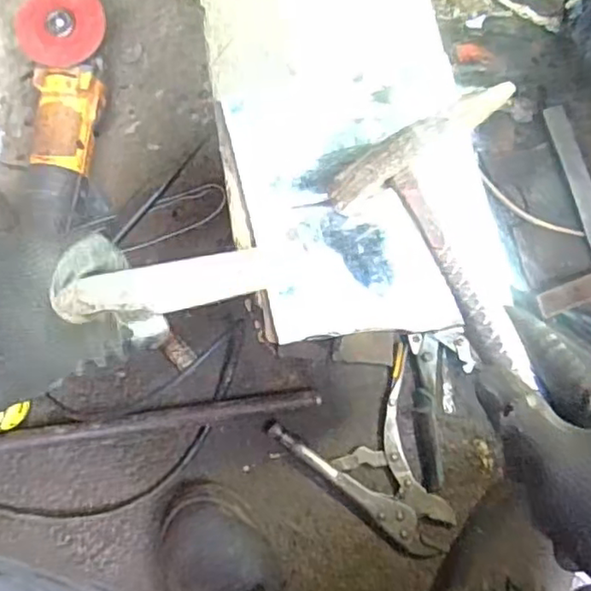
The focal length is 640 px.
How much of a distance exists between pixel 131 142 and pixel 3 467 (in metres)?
0.380

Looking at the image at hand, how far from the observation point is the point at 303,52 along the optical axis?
436mm

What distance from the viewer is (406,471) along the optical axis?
65.9 cm

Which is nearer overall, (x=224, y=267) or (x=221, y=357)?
(x=224, y=267)

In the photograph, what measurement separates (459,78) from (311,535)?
0.514m

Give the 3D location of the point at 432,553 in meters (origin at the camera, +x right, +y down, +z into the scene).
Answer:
(0.144, 0.272, 0.653)

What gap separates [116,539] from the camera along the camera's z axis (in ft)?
2.217

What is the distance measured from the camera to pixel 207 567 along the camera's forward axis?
1.983 feet

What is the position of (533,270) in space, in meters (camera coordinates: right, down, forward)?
(0.263, -0.028, 0.688)

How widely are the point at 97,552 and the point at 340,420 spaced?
289 millimetres

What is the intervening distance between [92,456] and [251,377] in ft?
0.628

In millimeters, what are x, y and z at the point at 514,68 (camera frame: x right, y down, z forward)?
(239, -247, 687)

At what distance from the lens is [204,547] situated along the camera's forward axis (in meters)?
0.607

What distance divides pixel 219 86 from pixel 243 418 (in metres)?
0.371

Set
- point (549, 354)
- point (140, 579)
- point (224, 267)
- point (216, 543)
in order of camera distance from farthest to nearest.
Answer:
point (140, 579) → point (216, 543) → point (224, 267) → point (549, 354)

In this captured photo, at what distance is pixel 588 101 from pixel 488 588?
0.543 meters

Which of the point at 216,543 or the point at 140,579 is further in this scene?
the point at 140,579

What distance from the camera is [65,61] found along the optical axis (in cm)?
66.5

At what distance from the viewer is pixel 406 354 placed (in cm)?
67.5

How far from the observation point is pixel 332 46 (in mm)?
436

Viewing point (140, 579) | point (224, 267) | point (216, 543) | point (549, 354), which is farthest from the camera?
point (140, 579)

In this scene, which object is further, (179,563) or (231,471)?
(231,471)

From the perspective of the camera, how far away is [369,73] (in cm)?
42.9
